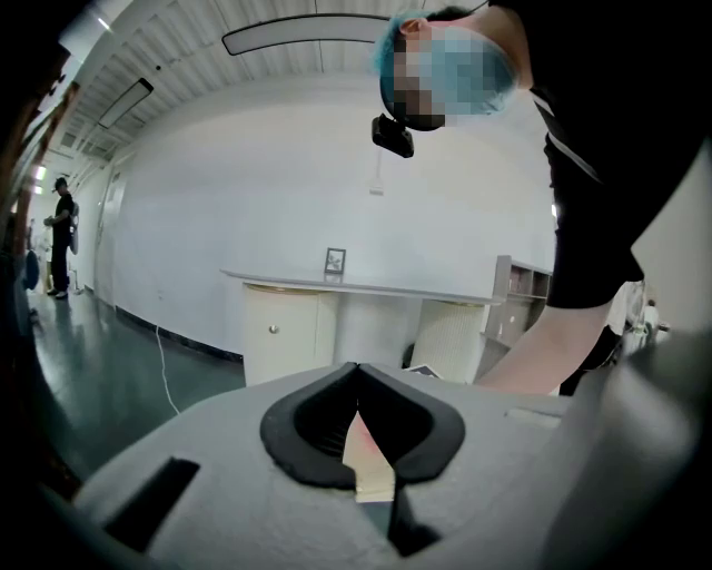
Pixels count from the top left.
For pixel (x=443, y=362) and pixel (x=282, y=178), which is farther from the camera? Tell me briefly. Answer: Pixel (x=282, y=178).
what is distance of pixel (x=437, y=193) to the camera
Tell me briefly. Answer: Maybe 1029 millimetres.
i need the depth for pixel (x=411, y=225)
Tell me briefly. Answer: Depth: 1035 millimetres.
